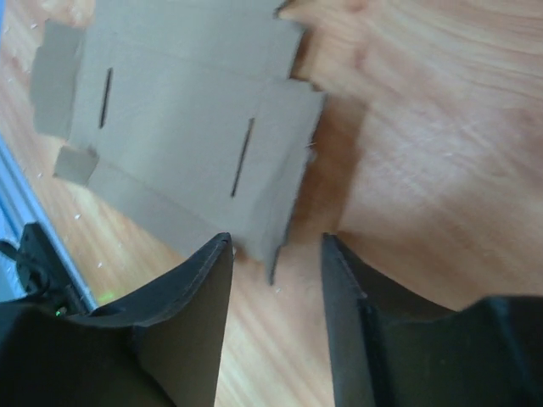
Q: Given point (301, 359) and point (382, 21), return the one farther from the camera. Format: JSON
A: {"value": "point (301, 359)"}
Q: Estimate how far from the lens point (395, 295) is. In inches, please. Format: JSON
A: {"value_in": 3.3}
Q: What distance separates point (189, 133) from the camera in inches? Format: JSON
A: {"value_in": 7.6}
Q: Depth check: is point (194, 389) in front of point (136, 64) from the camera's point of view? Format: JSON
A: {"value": true}
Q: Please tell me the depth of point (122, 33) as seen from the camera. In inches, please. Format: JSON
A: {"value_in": 9.0}
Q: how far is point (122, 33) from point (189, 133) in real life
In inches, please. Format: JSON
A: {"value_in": 3.7}
